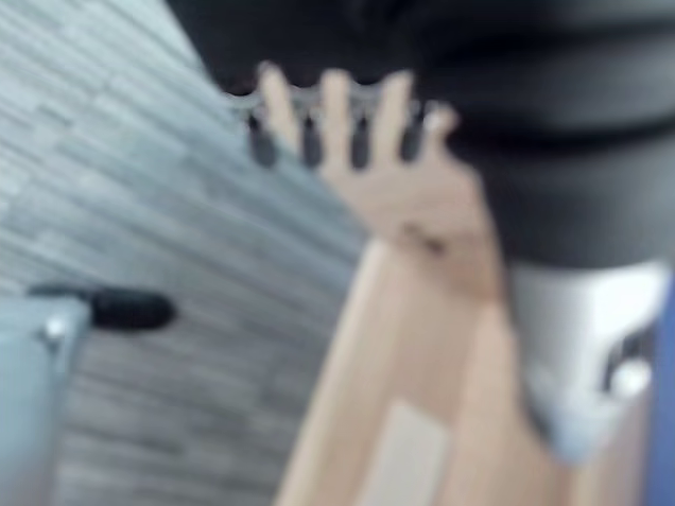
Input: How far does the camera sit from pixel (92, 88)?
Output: 501 mm
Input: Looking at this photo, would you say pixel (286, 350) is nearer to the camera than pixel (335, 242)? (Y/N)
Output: Y
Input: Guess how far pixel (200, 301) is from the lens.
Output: 517 mm
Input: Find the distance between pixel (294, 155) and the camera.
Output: 649 mm
